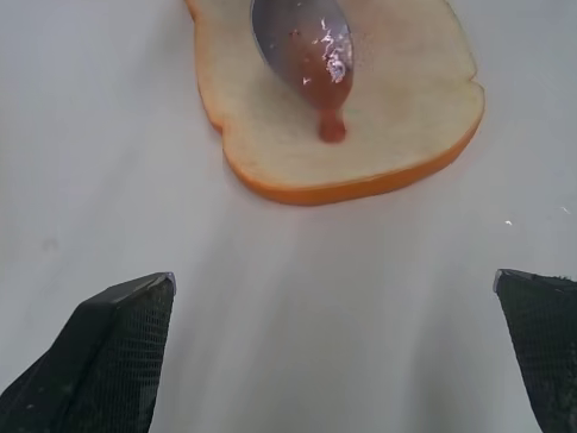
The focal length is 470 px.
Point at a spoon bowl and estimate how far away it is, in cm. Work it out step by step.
Pixel: (301, 29)
Opposite edges: (253, 35), (350, 35)
Apparent size = 350 − 253 = 97 px
Physical size ≈ 3.1 cm
Depth = focal length × physical size / apparent size = 470 × 3.1 / 97 = 15.0 cm
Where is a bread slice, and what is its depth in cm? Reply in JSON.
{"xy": [393, 100], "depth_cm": 16.5}
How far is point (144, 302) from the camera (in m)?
0.085
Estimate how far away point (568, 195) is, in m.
0.156
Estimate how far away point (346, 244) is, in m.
0.156
